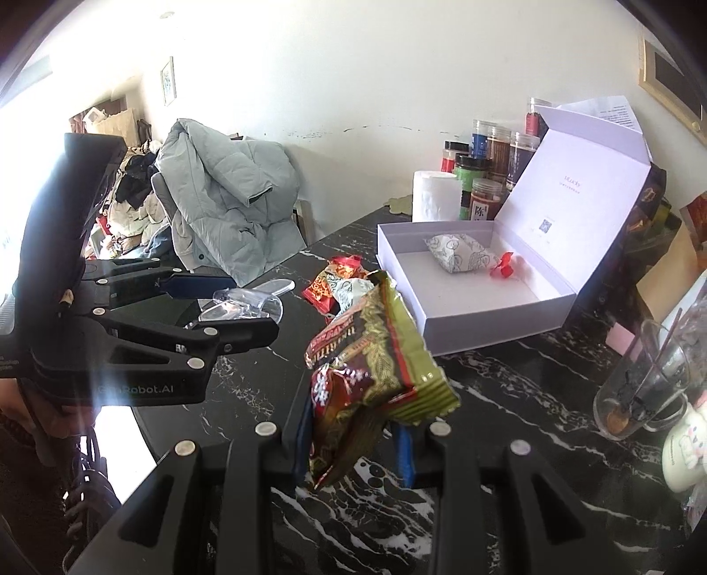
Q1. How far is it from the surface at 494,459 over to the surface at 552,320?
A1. 306mm.

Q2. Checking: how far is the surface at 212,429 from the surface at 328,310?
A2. 203mm.

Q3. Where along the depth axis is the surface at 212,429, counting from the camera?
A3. 226mm.

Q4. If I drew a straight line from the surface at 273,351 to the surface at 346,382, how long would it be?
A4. 236mm.

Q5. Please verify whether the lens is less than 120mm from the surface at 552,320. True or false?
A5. False.

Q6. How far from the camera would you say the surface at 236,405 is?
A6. 249mm.

